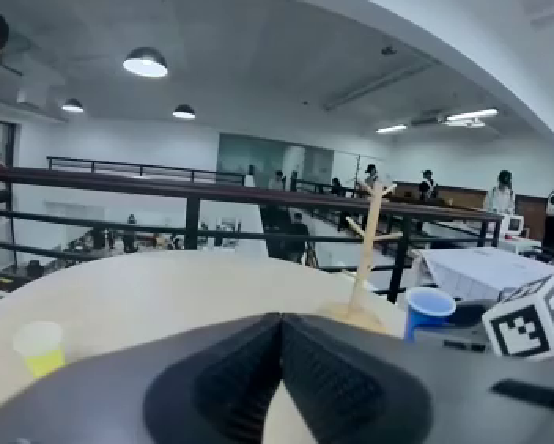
- How far does the camera sit from the spot at pixel [123, 266]?
- Close to 0.65 meters.
- Depth estimate for the spot at pixel [356, 126], please.
- 6.32 meters from the camera.
- How far away from the viewer does the spot at pixel [435, 229] sit?
- I'd estimate 2.62 meters.
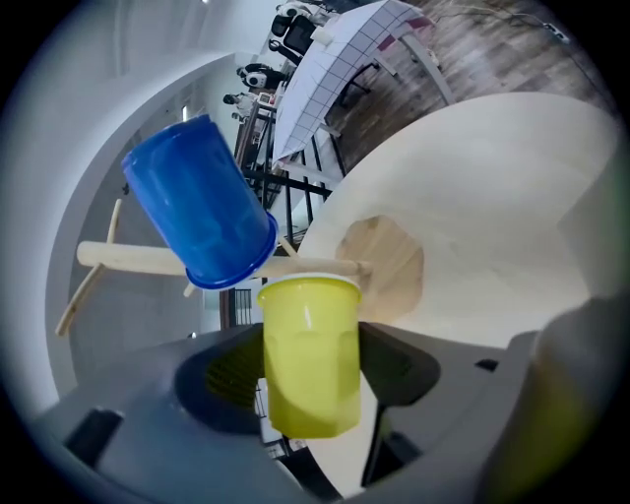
- How far does the camera sit from the spot at pixel [334, 202]?
- Close to 0.31 meters.
- Depth estimate for the spot at pixel [358, 140], please.
- 1.33 meters from the camera.
- How far away from the viewer does the spot at pixel [329, 368] sit?
- I'd estimate 0.06 meters.
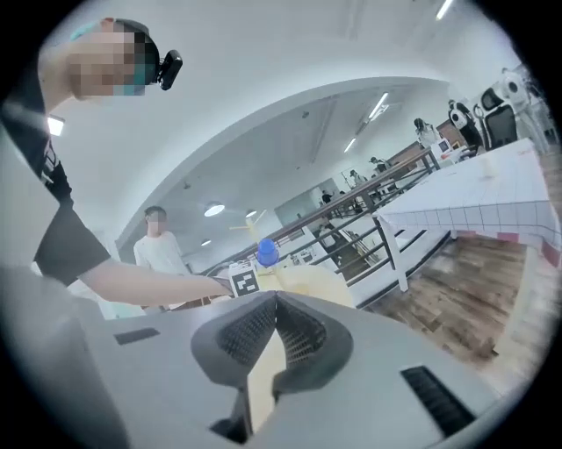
- How far does the camera sit from the spot at pixel [232, 283]?
- Close to 0.28 meters.
- Depth estimate for the spot at pixel [327, 210], please.
- 1.10 meters from the camera.
- How far away from the viewer does the spot at pixel [252, 119] sit?
- I'd estimate 1.16 meters.
